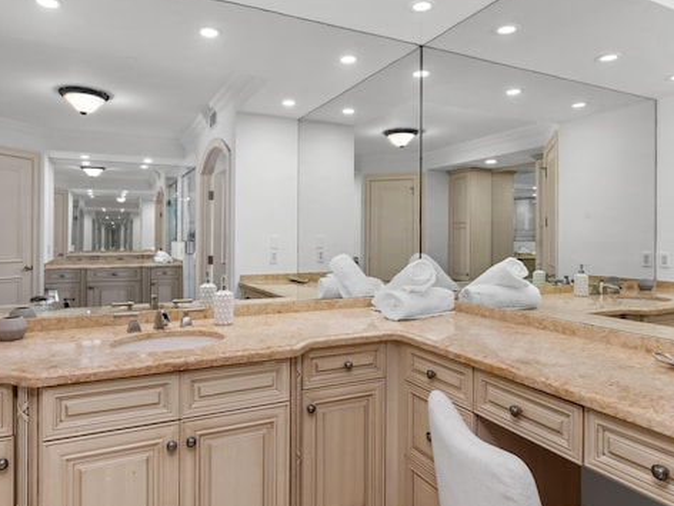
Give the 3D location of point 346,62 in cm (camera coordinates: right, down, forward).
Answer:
(5, -108, 264)

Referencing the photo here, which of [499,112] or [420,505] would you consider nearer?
[420,505]

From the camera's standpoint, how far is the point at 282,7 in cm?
220

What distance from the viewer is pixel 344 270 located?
8.91 ft

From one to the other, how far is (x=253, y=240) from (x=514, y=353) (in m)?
1.51

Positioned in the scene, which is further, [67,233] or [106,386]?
[67,233]

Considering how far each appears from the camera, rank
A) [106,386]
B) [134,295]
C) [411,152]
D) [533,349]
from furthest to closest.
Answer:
[411,152] > [134,295] > [533,349] > [106,386]

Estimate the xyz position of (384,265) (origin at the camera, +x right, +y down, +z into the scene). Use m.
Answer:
(0.28, 0.07, 2.76)

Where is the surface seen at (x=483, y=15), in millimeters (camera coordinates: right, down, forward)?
(704, -1148, 2266)

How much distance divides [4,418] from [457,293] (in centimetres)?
211

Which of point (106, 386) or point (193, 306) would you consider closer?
point (106, 386)

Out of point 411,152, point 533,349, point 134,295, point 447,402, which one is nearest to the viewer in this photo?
point 447,402

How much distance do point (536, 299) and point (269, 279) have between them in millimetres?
1381

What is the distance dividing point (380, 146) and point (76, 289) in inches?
69.4

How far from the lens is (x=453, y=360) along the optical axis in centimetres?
168

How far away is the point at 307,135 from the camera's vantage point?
8.85 feet

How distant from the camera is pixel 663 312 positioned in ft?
5.37

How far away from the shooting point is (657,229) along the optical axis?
1.61 meters

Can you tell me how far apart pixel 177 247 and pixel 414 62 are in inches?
67.4

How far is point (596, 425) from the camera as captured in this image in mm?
1172

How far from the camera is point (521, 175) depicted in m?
2.13

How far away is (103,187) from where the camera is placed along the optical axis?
197cm

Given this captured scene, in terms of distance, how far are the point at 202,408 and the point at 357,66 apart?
2066mm
